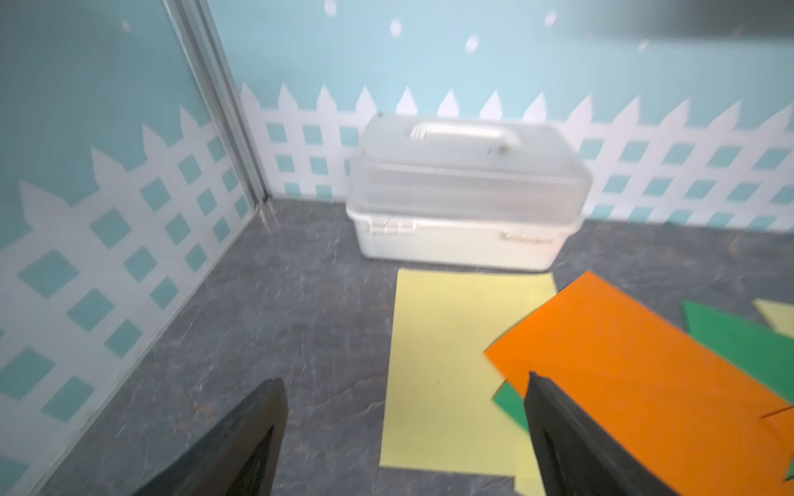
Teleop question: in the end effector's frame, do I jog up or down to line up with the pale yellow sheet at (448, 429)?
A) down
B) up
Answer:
A
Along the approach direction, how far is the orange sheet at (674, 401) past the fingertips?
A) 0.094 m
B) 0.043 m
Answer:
A
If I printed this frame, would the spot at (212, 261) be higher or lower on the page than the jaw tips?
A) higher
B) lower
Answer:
A
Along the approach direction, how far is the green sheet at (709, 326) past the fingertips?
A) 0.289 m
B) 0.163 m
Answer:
B
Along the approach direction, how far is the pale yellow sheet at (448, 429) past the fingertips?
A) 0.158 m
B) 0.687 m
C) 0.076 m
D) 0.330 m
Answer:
C
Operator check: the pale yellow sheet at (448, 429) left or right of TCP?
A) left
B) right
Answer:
B
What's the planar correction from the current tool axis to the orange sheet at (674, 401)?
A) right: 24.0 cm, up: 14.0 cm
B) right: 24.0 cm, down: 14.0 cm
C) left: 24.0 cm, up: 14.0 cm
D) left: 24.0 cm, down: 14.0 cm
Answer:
B
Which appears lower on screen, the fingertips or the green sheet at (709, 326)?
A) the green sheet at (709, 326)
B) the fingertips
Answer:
B
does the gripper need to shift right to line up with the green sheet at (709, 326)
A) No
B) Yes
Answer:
B
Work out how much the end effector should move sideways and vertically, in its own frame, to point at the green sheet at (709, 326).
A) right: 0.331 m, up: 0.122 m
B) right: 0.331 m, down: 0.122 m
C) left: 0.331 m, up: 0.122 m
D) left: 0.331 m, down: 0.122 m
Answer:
B
